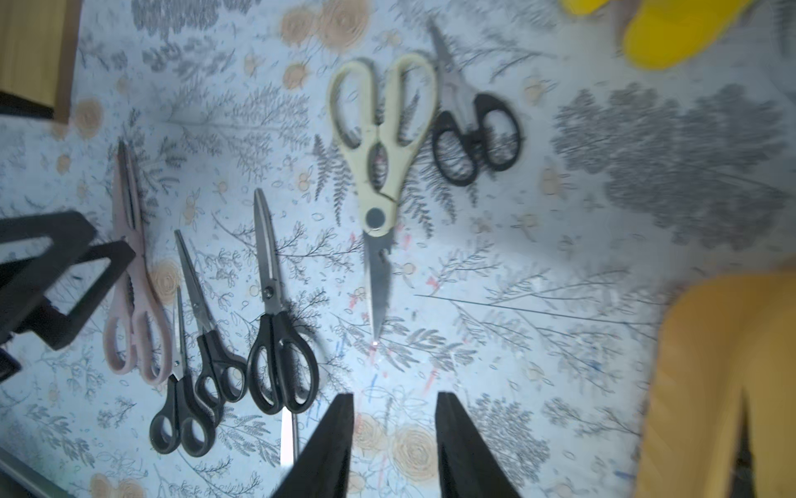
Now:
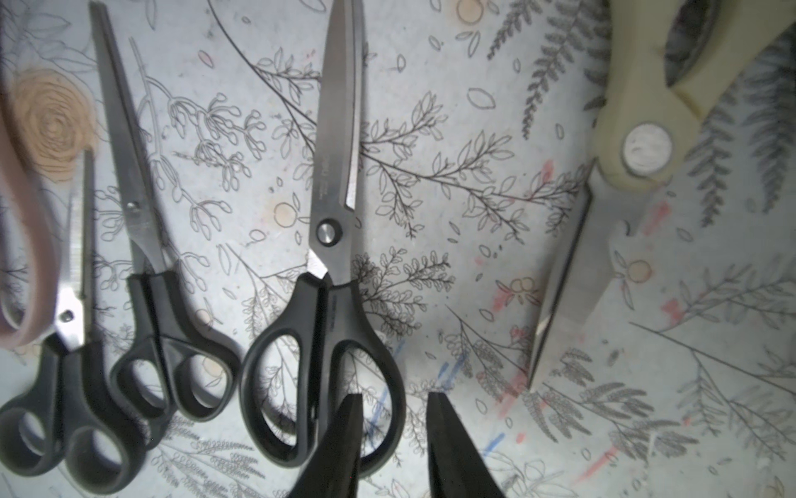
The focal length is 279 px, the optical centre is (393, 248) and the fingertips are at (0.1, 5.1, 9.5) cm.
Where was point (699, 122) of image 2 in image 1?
[392, 201]
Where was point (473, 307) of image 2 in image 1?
[341, 309]
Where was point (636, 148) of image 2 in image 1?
[370, 219]
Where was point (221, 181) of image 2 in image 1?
[227, 284]
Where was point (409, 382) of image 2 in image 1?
[322, 357]
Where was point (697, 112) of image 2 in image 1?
[390, 198]
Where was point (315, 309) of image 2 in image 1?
[269, 329]
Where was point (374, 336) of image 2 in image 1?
[297, 335]
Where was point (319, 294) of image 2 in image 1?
[270, 321]
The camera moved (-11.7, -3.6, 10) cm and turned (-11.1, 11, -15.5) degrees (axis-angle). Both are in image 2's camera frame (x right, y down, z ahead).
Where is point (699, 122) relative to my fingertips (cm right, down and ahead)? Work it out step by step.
Match in image 1: (392, 201)
Lens distortion: small
Corrected for the turn = (392, 201) rotated by (11.1, -11, 15.5) degrees = (358, 136)
Parallax in x = 358 − 699 = -341 px
Pixels from centre = 358 − 393 = -35 px
Depth = (focal length × move right − pixels from centre × move ahead) / parallax = (279 × (-11.7) − (-35) × 10) / (-341) = (-3264.3 − (-350)) / (-341) = -2914.3 / (-341) = 8.5 cm
Right of the camera ≈ 9.4 cm
Down from the camera ≈ -3.6 cm
Offset = (right, down, depth) − fingertips = (9.4, -3.6, 8.5) − (0.1, 5.1, 9.5) = (9.3, -8.7, -1.0) cm
Between the fingers? no
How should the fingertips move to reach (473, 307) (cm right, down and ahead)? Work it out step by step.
Match in image 1: (341, 309)
Lens distortion: small
Corrected for the turn = (341, 309) rotated by (11.1, -11, 15.5) degrees = (277, 232)
Parallax in x = 277 − 473 = -196 px
Pixels from centre = 277 − 393 = -116 px
Depth = (focal length × move right − pixels from centre × move ahead) / parallax = (279 × (-11.7) − (-116) × 10) / (-196) = (-3264.3 − (-1160)) / (-196) = -2104.3 / (-196) = 10.7 cm
Right of the camera ≈ 3.0 cm
Down from the camera ≈ 2.1 cm
Offset = (right, down, depth) − fingertips = (3.0, 2.1, 10.7) − (0.1, 5.1, 9.5) = (2.9, -3.0, 1.2) cm
Between the fingers? no
